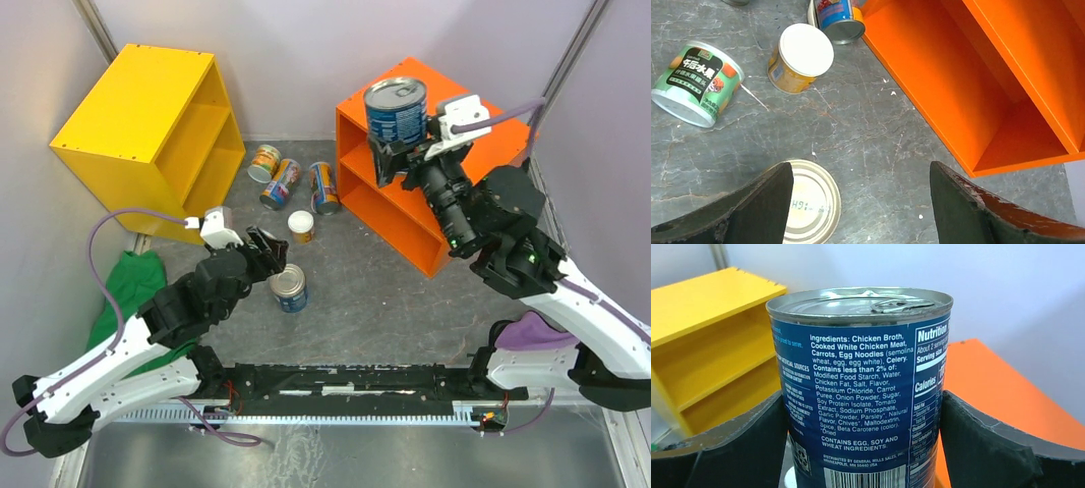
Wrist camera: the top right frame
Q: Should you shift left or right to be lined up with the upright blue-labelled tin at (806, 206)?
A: My answer: left.
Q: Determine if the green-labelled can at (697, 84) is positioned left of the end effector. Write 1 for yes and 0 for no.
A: 1
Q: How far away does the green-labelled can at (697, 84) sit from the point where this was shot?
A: The camera is 291 millimeters from the green-labelled can at (697, 84).
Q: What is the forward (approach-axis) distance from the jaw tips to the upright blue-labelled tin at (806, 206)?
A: Roughly 38 millimeters ahead of the tips.
